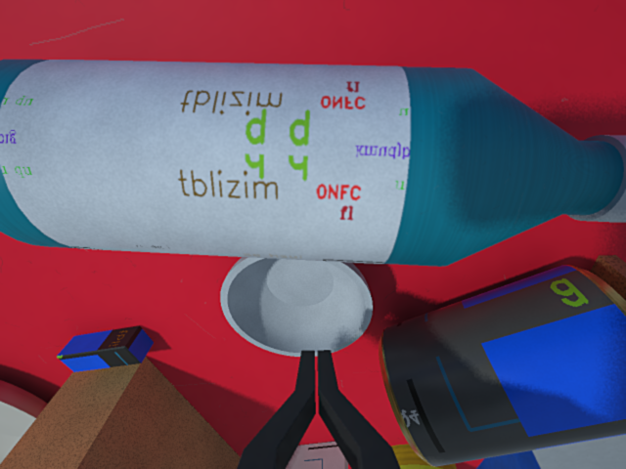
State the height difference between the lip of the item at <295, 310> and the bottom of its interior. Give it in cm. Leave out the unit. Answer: 2.3
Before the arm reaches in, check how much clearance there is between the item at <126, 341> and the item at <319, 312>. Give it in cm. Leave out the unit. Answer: 8.8
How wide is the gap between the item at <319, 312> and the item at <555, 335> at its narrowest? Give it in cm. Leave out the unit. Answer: 1.1
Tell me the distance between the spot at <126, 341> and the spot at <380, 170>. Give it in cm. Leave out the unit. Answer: 21.7
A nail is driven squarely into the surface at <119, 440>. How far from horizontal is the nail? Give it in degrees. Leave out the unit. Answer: 0
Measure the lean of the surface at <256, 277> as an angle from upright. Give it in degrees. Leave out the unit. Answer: 58
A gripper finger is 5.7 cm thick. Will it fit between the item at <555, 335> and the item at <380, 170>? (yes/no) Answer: No.
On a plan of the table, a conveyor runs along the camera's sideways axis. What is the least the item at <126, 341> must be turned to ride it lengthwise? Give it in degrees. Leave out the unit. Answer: 16
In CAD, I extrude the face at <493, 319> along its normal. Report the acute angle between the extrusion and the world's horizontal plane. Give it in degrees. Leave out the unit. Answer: 0
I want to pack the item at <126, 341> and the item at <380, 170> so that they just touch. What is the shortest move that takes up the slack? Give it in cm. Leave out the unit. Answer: 10.8
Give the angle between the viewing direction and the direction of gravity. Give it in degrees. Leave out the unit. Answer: 33
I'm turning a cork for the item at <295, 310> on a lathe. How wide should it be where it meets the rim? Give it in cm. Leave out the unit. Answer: 7.6
